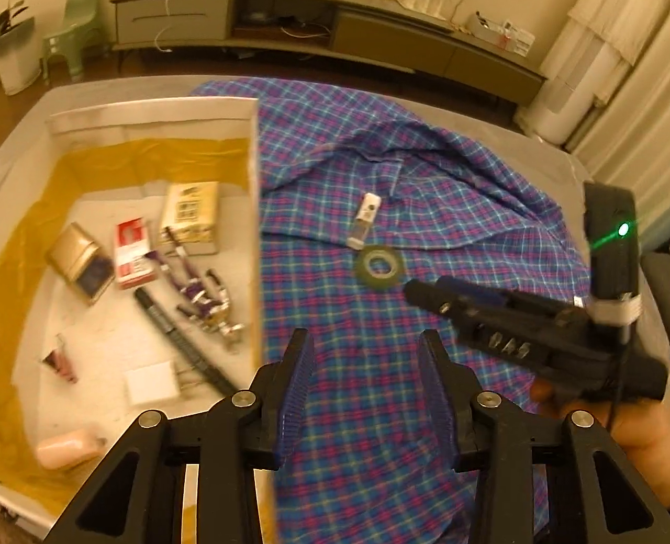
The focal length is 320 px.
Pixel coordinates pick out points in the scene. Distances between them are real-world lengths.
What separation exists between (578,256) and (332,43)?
53.03 inches

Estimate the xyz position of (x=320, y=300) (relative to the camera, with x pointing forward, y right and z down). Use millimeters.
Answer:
(296, -13, 26)

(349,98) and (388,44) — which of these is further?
(388,44)

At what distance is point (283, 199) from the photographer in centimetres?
34.7

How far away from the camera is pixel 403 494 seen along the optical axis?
8.56 inches

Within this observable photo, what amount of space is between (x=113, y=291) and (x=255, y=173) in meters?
0.19

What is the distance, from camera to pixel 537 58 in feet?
4.64

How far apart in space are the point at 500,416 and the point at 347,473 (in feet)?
0.64

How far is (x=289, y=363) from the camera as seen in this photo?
3.85 inches

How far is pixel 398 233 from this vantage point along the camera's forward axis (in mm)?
356

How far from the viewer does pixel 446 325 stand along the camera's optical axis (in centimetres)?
30.3

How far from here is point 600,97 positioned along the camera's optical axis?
1174 mm

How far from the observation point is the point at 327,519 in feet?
0.62

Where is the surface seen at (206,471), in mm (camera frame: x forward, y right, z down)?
(56, -28, 43)

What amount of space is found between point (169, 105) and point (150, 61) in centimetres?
166.8

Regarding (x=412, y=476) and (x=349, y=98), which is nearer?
(x=412, y=476)

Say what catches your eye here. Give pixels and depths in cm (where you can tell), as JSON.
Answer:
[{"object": "white bin", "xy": [17, 54]}, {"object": "plaid cloth", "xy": [394, 378], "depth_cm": 27.1}, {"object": "low TV cabinet", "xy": [314, 28], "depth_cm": 126.0}, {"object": "white cardboard box", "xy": [250, 200]}, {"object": "small white tube", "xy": [366, 219], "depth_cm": 34.2}]

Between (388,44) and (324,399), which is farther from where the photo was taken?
(388,44)
